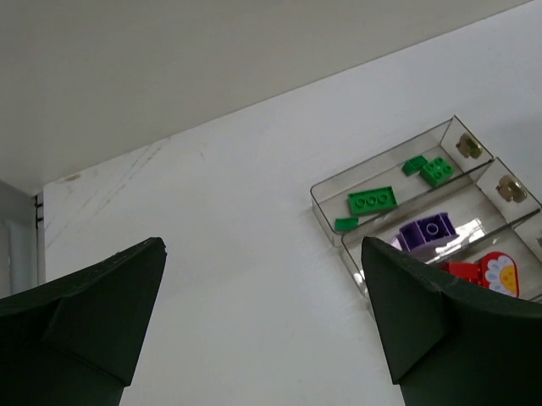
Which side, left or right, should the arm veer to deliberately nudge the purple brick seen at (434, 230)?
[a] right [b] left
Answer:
[a] right
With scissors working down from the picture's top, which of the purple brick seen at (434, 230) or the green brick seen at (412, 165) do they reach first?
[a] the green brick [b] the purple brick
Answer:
[a] the green brick
